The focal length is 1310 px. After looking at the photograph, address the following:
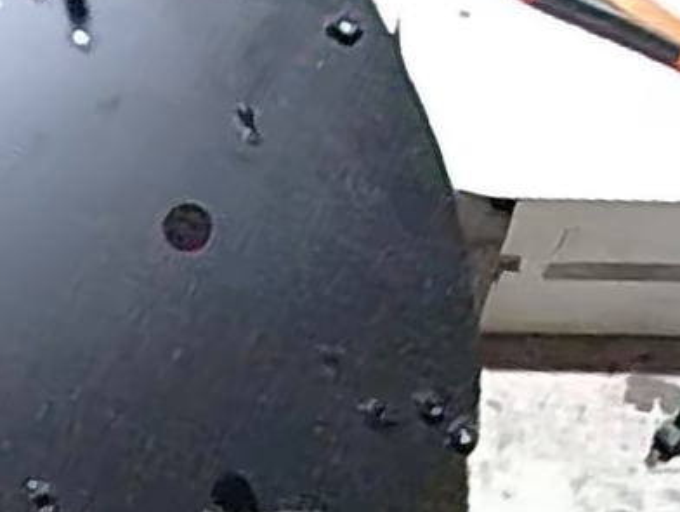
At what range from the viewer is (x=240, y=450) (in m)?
0.534

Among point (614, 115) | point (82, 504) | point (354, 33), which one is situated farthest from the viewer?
point (614, 115)

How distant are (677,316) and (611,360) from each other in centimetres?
4.0

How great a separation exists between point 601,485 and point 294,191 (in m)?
0.205

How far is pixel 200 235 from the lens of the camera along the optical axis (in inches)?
21.23

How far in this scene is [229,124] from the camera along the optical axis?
0.547 metres

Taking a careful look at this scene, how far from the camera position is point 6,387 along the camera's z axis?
0.511 metres

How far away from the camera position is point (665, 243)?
1.988 feet

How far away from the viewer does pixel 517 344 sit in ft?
2.141

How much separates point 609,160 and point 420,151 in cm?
12.6

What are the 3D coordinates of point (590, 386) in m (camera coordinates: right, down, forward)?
(0.124, 0.065, 0.649)

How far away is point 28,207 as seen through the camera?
522 millimetres

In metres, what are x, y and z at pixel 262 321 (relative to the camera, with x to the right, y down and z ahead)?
(-0.032, 0.028, 0.545)

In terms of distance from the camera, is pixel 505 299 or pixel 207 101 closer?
pixel 207 101

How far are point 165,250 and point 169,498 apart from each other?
10.1 centimetres

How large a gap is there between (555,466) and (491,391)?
50 millimetres

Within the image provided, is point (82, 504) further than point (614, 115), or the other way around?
point (614, 115)

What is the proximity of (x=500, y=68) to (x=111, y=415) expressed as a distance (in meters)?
0.268

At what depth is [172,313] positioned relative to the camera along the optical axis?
53.2 centimetres

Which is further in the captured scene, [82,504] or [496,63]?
[496,63]

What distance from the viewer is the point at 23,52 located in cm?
53.8

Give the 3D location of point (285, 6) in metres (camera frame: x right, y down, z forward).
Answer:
(-0.023, -0.106, 0.564)

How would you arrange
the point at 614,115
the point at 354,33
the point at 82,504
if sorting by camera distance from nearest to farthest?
1. the point at 82,504
2. the point at 354,33
3. the point at 614,115
